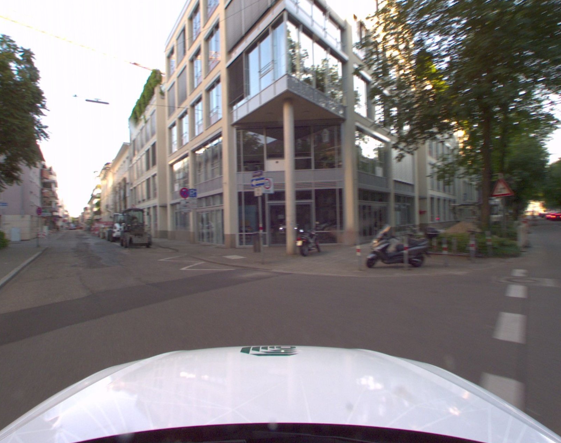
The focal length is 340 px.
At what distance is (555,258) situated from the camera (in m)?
12.8

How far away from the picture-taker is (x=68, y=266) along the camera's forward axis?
12.7 meters

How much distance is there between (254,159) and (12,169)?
1659 centimetres

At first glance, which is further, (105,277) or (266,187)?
(266,187)

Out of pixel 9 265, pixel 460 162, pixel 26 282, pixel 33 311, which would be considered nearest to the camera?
pixel 33 311

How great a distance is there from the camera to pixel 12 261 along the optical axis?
1493 cm

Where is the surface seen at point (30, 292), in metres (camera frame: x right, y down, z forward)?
(-6.13, 1.71, 7.98)

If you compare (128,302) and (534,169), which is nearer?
(128,302)

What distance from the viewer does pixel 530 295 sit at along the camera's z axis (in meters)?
6.77

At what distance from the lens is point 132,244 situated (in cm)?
2117

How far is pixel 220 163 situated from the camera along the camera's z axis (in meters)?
19.5

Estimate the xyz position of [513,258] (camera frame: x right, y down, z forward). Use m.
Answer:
(8.69, 1.36, 13.15)

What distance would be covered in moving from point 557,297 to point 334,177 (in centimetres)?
1229

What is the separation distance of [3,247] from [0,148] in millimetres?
8103

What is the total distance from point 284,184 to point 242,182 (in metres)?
2.23

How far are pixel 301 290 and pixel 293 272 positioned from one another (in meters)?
2.84

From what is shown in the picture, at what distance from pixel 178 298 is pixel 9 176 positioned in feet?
75.7

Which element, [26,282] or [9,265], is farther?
[9,265]

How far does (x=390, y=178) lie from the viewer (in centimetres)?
2312

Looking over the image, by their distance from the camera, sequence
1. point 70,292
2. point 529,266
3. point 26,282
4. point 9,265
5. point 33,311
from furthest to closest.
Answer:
point 9,265 → point 529,266 → point 26,282 → point 70,292 → point 33,311

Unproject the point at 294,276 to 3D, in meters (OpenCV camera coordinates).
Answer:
(0.38, 1.55, 9.76)

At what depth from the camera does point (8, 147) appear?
20959 mm

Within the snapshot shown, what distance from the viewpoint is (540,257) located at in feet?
43.0
